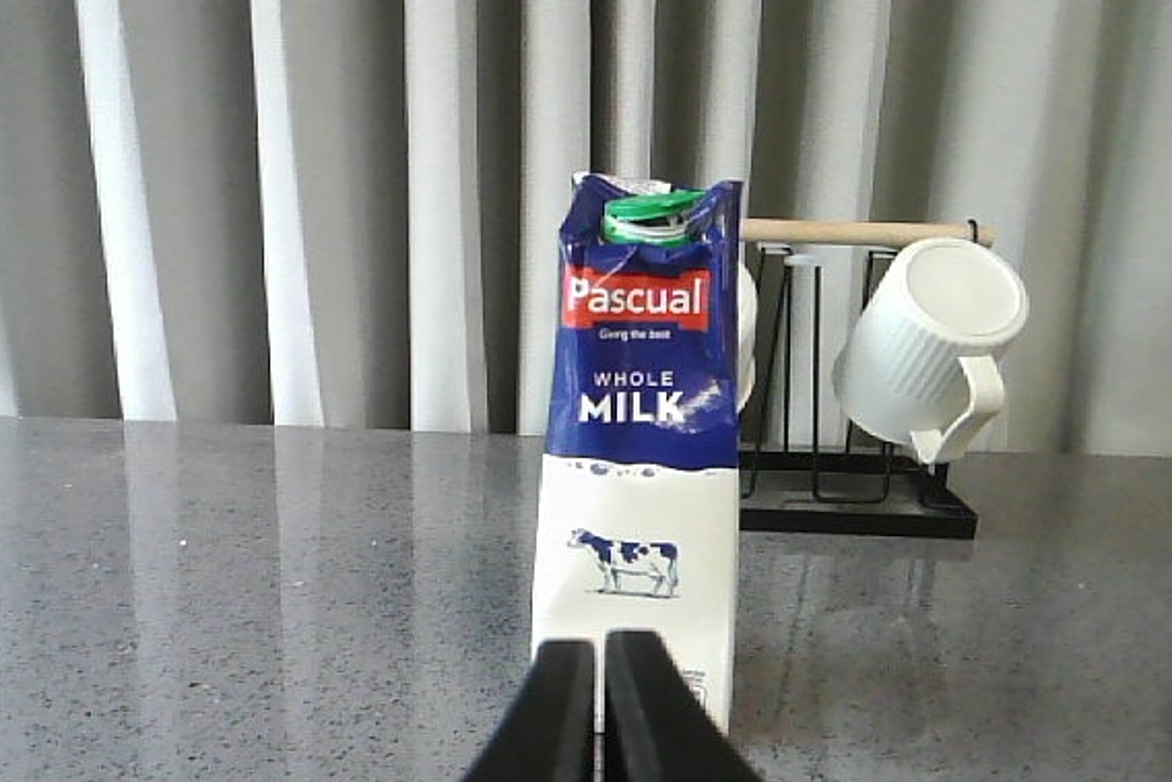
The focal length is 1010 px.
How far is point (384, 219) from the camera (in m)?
0.760
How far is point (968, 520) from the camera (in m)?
0.591
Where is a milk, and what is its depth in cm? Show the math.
Position in the image: (638, 465)
Edges: (546, 447), (738, 456)
Apparent size = sqrt((738 - 546)**2 + (456 - 447)**2) = 192 px
Actual size ~ 6.4 cm
Depth = focal length * actual size / apparent size = 1010 * 6.4 / 192 = 33.7 cm
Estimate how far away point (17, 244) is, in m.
0.750
